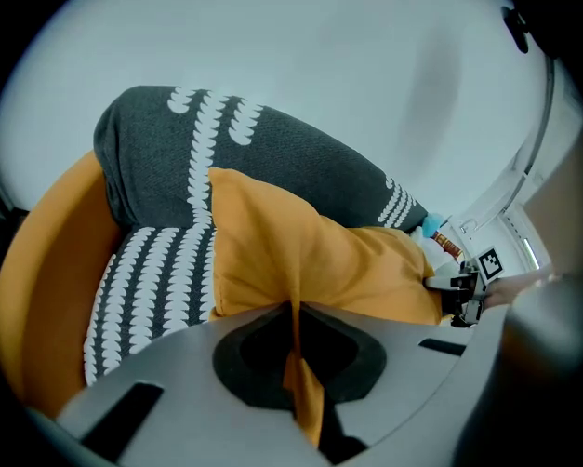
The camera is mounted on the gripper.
Operator: What is the depth value of the spot at pixel (327,170)? Answer in mm. Digits only.
Robot: 321
Operator: The spot at pixel (377,113) vs the spot at pixel (243,147): how much deeper into the scene is the first? Answer in mm. Digits only.
Robot: 38
Operator: What's the camera depth reading for the spot at pixel (173,250)? Answer in mm. Digits only.
Robot: 263
Operator: Tell me the distance from the viewpoint to the spot at pixel (312,157). Answer in mm. Digits only.
Robot: 293
Operator: Tell me the distance from the viewpoint to the spot at pixel (166,193). Answer in mm. Digits only.
Robot: 236
Operator: Tell me the distance from the camera to the spot at pixel (195,204). Answer in mm. Digits only.
Robot: 277
